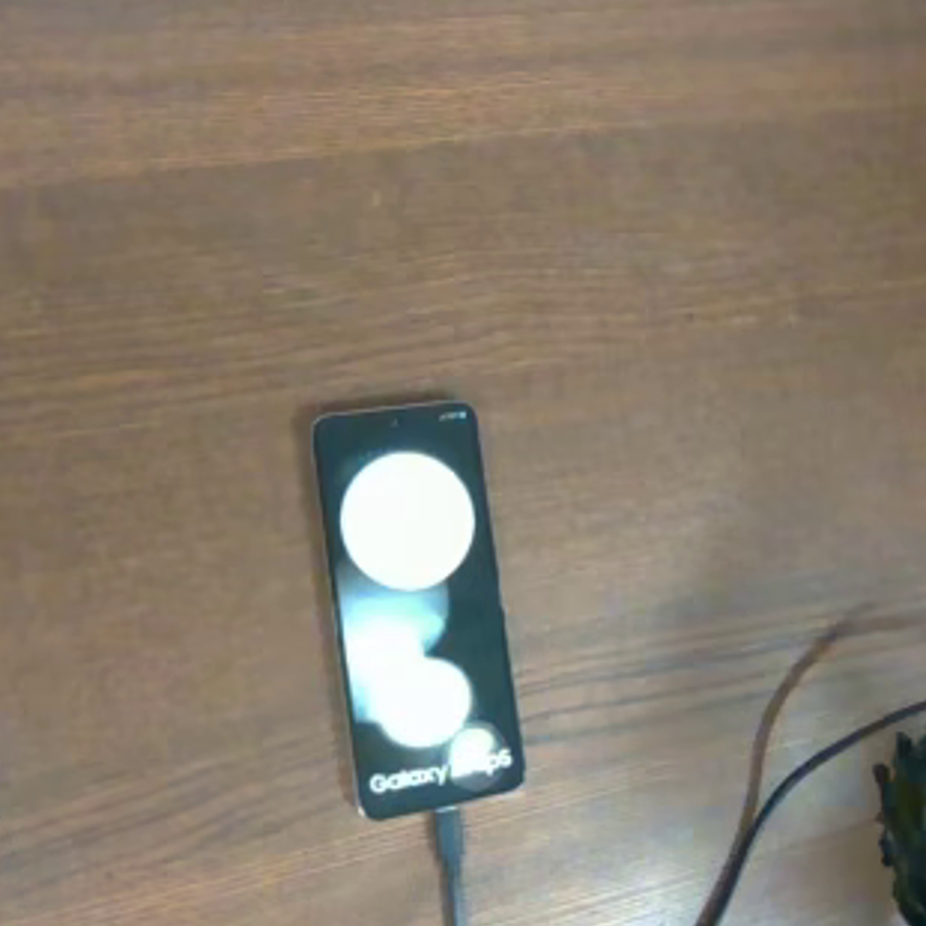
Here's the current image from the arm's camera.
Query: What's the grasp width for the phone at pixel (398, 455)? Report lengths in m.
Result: I'd say 0.070 meters.
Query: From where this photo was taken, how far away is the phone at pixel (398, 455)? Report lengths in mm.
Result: Roughly 407 millimeters.
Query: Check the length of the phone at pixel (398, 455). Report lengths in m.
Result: I'd guess 0.163 meters.
